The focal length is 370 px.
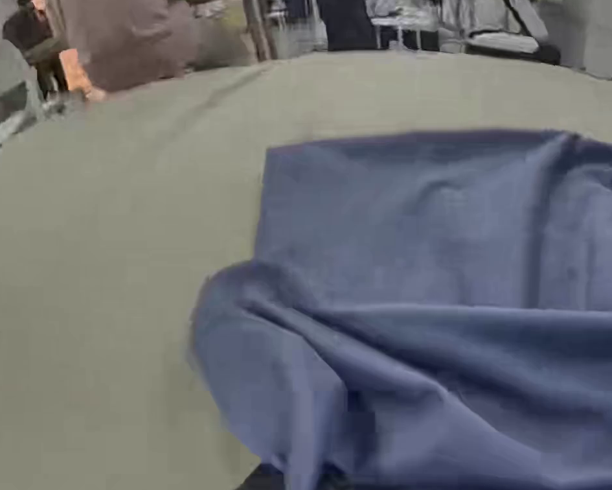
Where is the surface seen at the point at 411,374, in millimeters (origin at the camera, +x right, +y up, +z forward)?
(37, -43, 117)

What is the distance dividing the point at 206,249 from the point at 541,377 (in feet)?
0.610

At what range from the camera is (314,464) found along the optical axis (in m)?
0.093

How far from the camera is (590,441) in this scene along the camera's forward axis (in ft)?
0.307

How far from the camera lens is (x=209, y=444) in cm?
12.0

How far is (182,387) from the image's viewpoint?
143 millimetres

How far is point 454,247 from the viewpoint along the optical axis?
173mm

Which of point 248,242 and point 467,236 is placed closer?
point 467,236

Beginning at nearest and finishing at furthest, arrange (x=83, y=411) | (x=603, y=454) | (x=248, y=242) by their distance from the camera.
(x=603, y=454) → (x=83, y=411) → (x=248, y=242)

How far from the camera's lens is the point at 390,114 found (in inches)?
14.71

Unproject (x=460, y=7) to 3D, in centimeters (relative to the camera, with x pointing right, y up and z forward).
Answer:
(150.6, 240.4, 302.3)

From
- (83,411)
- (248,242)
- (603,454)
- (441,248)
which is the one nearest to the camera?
(603,454)

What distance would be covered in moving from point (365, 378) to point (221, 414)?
0.056m

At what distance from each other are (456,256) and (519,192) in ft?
0.267

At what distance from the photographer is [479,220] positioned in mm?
194

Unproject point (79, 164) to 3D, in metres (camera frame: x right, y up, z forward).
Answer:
(-0.281, 0.112, 0.406)

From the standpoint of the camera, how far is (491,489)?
0.291 feet

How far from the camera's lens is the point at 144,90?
0.711 m

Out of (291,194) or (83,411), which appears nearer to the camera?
(83,411)

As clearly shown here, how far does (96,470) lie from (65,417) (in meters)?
0.036

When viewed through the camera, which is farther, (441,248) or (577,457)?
(441,248)

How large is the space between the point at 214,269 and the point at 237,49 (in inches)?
58.03

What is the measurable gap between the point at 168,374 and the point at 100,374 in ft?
0.125
